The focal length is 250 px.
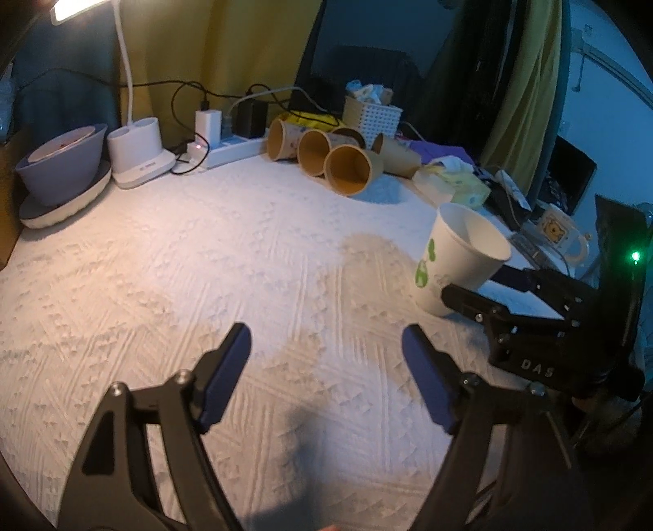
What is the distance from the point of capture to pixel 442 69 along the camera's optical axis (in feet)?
2.350

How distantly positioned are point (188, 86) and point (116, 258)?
0.289 metres

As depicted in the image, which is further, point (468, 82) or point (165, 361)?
point (468, 82)

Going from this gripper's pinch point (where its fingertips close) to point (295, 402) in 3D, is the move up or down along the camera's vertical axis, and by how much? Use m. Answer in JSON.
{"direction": "down", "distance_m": 0.049}

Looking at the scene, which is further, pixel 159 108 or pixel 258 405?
pixel 159 108

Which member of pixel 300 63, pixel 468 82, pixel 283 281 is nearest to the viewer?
pixel 283 281

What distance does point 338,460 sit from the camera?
0.364 ft

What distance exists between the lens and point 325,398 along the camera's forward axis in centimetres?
13.9

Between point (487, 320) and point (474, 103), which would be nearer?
point (487, 320)

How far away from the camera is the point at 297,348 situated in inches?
6.38

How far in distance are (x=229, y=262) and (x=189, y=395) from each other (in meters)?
0.151

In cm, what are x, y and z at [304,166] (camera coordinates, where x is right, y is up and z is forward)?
(-3.1, 15.2, 36.8)

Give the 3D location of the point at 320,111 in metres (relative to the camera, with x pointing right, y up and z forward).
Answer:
(-0.009, 0.333, 0.475)

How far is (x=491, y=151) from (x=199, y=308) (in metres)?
1.164

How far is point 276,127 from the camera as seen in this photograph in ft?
1.193

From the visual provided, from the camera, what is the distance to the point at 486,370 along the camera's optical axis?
168 millimetres

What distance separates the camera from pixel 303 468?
0.104 metres

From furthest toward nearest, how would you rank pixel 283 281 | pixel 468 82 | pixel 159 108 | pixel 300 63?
pixel 468 82
pixel 300 63
pixel 159 108
pixel 283 281

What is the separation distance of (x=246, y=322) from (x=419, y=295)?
14.4cm

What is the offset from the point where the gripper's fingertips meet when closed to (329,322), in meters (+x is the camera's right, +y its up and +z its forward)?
(0.004, -0.009, 0.052)

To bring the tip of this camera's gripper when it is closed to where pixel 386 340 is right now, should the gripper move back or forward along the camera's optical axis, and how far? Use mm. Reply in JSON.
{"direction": "forward", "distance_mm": 49}

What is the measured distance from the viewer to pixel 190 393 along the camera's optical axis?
2.64 inches

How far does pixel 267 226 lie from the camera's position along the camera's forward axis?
251 mm

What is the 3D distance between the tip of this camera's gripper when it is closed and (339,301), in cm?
7.0

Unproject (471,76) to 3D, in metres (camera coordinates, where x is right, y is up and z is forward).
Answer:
(0.612, 0.777, 0.679)

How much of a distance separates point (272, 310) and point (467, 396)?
0.474 feet

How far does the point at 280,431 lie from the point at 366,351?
0.083 m
